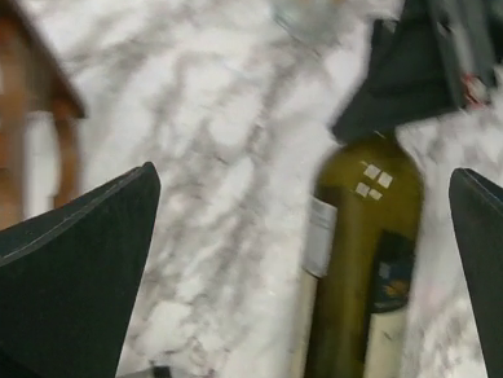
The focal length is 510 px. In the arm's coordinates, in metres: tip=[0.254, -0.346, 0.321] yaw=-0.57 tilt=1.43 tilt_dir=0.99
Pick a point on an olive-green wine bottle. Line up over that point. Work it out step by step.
Olive-green wine bottle: pixel (366, 203)
Where the gripper would land: (288, 337)
Offset right in the image ≈ 0.041 m
Offset up in the image ≈ 0.053 m
Image right, in the arm's axes = (cos(yaw), sin(yaw)) = (cos(-0.57), sin(-0.57)) = (0.842, -0.540)
Image up, in the arm's axes = (-sin(yaw), cos(yaw)) = (0.540, 0.842)
Move = offset right * image right + offset up * image up = 0.041 * (0.842, -0.540) + 0.053 * (0.540, 0.842) = (0.063, 0.022) m
Target = tip + move = (0.254, -0.346) + (0.063, 0.022) = (0.317, -0.324) m
Length of the move = sqrt(0.063^2 + 0.022^2) = 0.067 m
Already lined up (within 0.02 m)? 0.067 >= 0.02, so no
